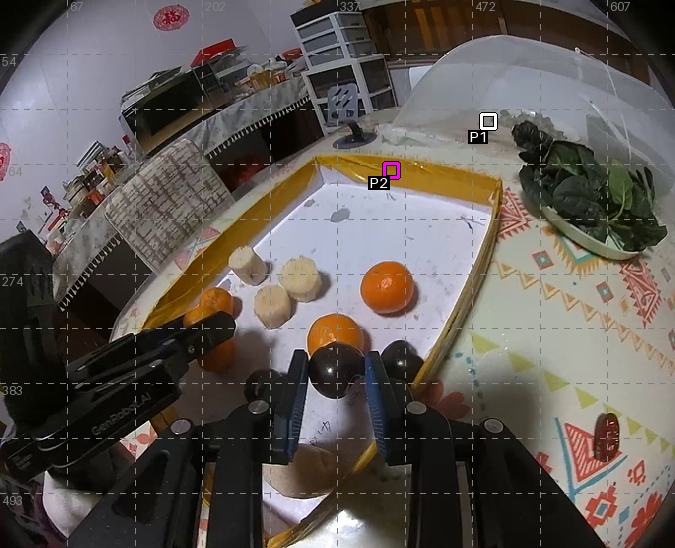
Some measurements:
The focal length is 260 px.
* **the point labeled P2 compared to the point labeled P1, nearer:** The point labeled P2
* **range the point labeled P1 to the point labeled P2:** 246 millimetres
